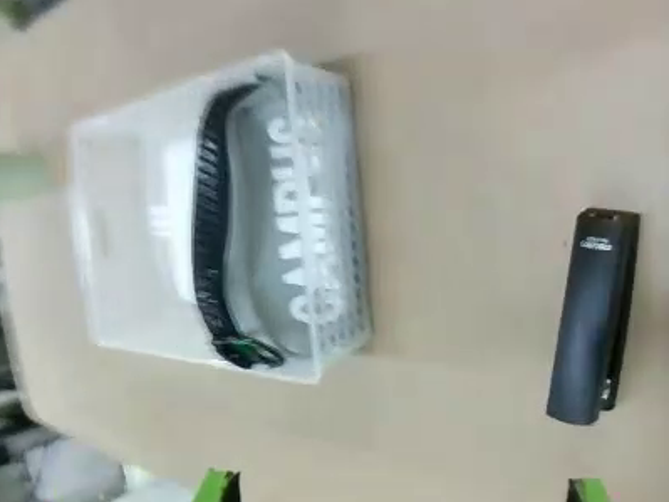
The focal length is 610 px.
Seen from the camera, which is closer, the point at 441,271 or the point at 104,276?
the point at 441,271

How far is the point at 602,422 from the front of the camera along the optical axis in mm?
341

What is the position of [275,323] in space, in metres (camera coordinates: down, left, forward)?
(0.046, 0.038, 0.391)

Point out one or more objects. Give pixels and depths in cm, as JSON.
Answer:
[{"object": "black strap", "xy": [212, 207], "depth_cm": 38.0}]

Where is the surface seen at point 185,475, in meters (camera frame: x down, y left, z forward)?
(0.265, 0.181, 0.683)

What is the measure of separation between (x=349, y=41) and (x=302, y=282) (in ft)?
0.600

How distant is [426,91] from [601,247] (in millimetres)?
162

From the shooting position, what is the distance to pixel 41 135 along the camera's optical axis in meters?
0.827

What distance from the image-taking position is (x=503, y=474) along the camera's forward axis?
399mm

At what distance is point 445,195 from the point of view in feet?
1.297

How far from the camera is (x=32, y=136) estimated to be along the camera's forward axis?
2.772ft

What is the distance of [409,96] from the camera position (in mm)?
402

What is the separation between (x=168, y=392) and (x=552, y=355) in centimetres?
46.6

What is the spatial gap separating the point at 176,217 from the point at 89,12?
352 millimetres

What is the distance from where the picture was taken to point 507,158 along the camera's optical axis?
0.360m

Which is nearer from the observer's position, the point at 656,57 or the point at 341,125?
the point at 656,57

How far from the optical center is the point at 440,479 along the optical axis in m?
0.441

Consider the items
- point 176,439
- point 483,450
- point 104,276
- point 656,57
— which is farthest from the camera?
point 176,439
